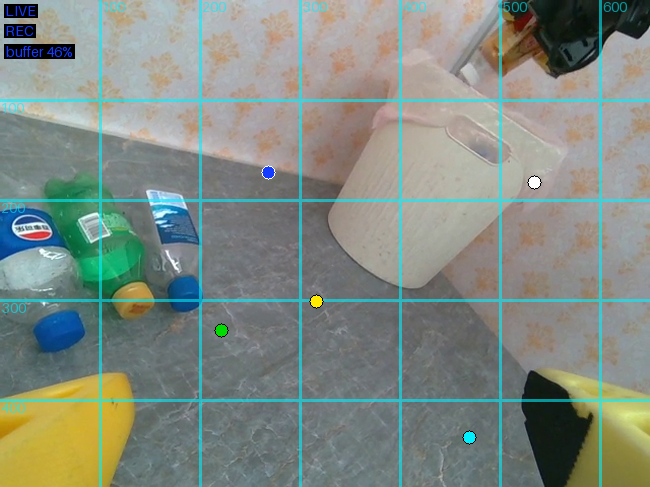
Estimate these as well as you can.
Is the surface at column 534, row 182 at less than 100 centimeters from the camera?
Yes
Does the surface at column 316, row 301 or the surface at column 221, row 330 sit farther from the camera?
surface at column 316, row 301
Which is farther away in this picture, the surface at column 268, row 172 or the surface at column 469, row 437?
surface at column 268, row 172
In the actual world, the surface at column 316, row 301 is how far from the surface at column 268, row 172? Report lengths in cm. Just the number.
31.2
